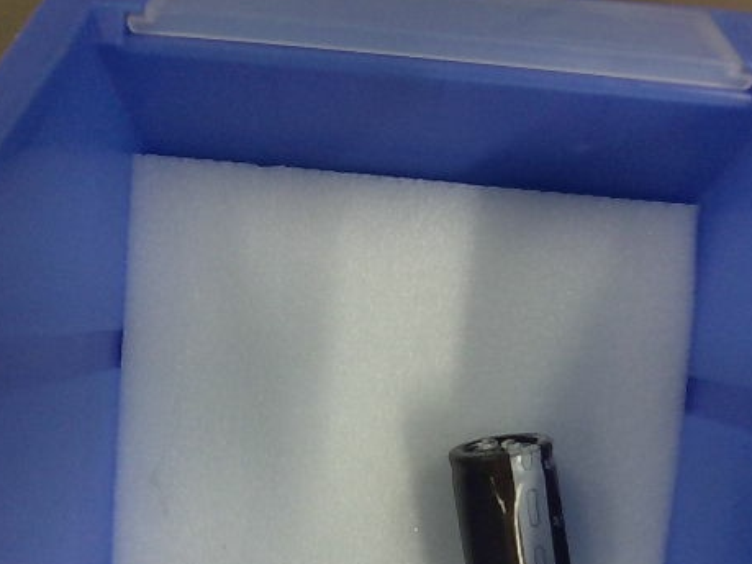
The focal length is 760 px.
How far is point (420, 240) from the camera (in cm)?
24.3
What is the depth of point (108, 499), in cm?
24.4
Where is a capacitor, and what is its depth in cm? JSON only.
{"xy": [507, 484], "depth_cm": 22.9}
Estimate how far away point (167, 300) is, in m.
0.243
